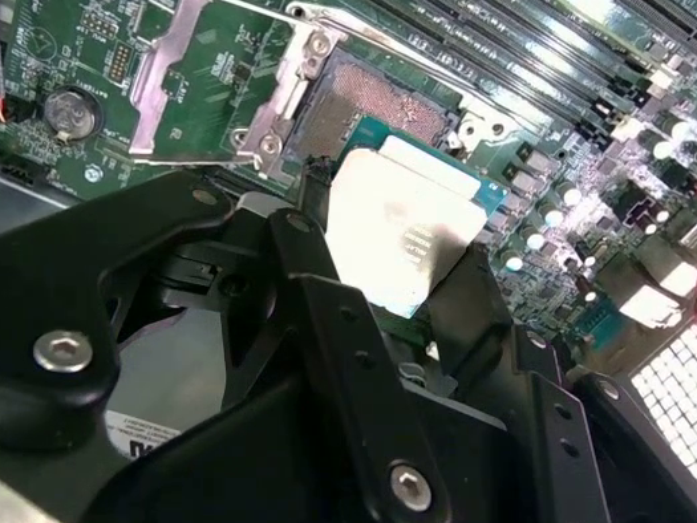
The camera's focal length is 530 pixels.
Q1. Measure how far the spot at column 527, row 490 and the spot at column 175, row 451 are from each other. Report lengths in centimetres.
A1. 5 cm

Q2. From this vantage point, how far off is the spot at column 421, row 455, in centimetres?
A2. 7 cm

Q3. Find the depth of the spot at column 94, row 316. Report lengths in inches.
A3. 3 in

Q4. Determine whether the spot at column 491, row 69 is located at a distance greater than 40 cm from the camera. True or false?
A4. False

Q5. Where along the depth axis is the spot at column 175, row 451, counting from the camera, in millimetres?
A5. 62 mm

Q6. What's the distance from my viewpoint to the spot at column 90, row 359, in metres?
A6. 0.06 m

